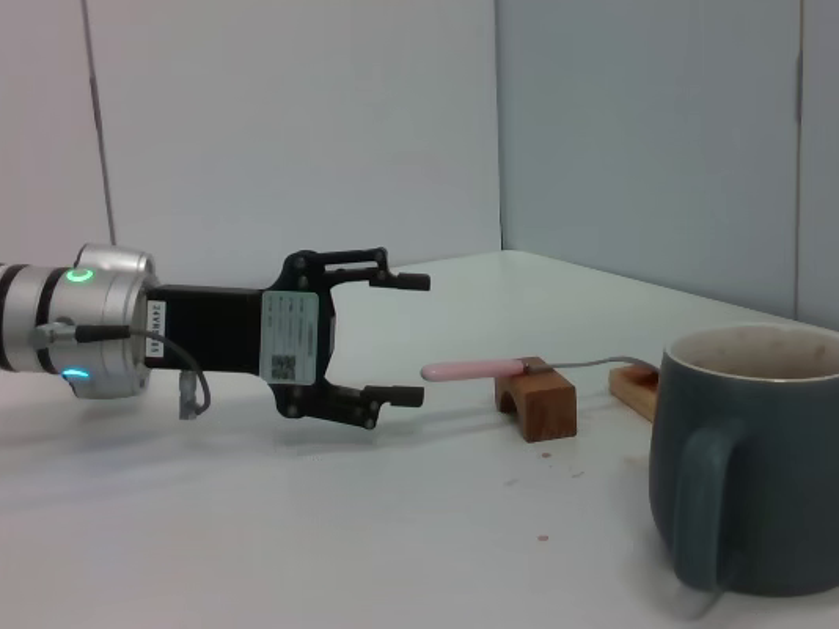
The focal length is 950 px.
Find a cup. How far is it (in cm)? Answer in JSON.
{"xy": [767, 459], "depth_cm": 35.1}
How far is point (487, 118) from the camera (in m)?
1.037
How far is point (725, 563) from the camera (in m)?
0.366
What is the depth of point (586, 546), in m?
0.411
